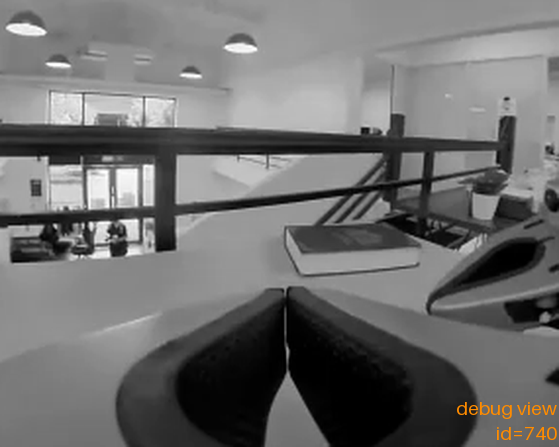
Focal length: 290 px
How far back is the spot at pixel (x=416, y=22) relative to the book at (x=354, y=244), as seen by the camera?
by 2.45 m
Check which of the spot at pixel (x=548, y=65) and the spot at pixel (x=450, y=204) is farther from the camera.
the spot at pixel (x=548, y=65)
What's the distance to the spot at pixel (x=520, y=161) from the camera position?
4.03 m, roughly.
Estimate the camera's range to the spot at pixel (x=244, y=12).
About 4.84 m.
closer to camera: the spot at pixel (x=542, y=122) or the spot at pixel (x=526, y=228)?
Closer: the spot at pixel (x=526, y=228)
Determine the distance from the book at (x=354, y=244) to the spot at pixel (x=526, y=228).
It's about 0.45 m.
